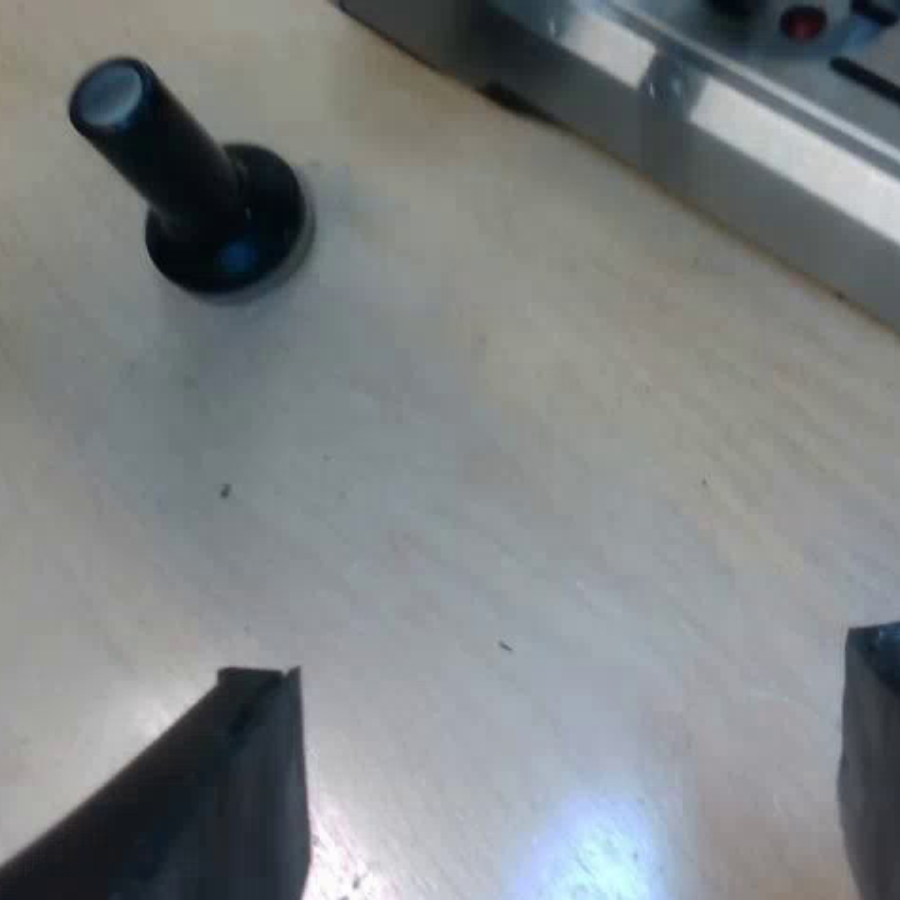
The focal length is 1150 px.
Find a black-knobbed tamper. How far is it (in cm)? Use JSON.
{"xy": [191, 180], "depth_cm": 32.0}
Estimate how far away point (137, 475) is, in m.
0.336
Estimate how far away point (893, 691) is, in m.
0.106
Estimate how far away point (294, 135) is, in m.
0.365
